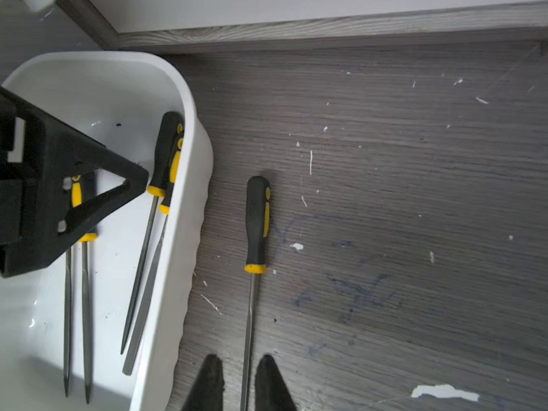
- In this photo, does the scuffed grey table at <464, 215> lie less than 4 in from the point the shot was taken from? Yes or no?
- No.
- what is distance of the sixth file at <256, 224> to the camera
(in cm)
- 18.3 cm.
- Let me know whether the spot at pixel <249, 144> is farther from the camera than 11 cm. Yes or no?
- Yes.
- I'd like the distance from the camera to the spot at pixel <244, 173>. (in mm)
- 204 mm.
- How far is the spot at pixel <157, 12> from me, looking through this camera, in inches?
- 7.4 in.
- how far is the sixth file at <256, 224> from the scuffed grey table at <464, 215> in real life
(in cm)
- 12.3 cm.
